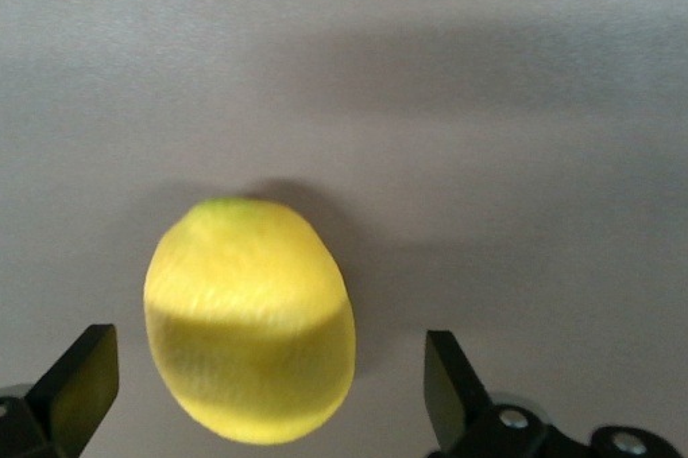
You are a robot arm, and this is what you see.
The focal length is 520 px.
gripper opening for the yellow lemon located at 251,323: 6.1 centimeters.
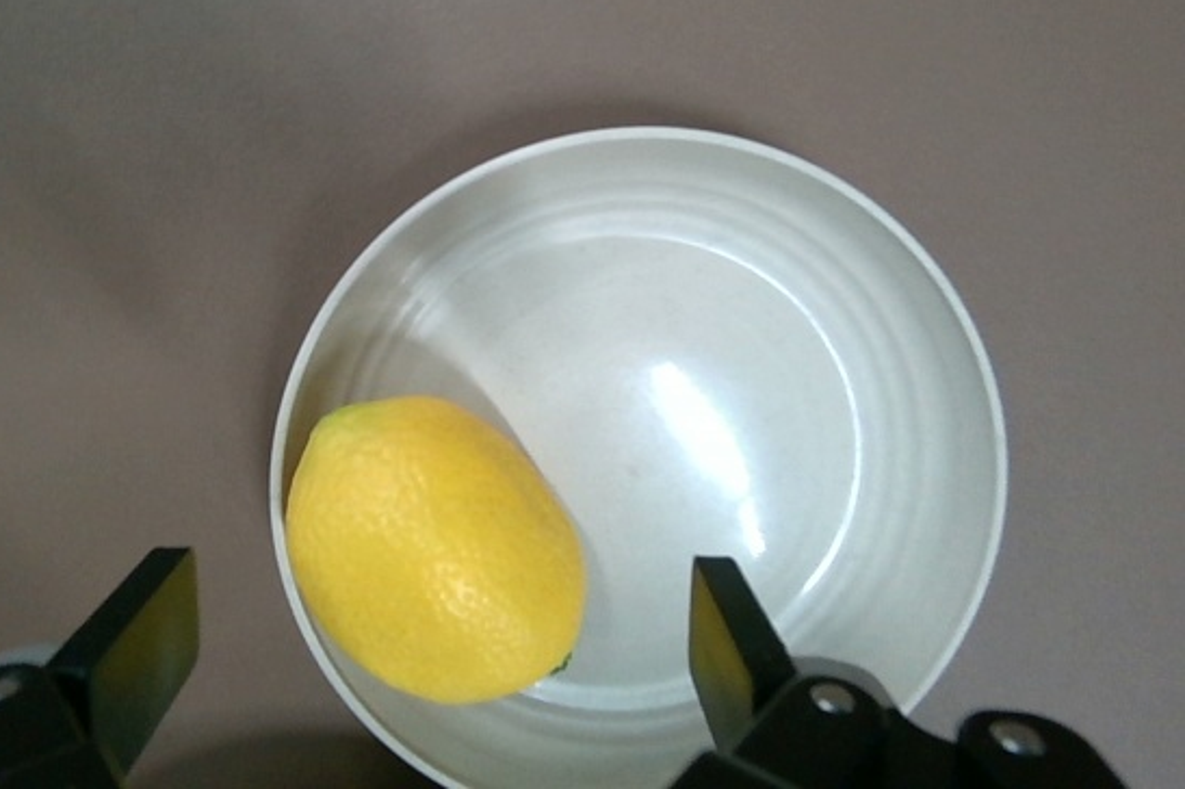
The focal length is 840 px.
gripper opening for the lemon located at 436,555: 6.4 centimeters.
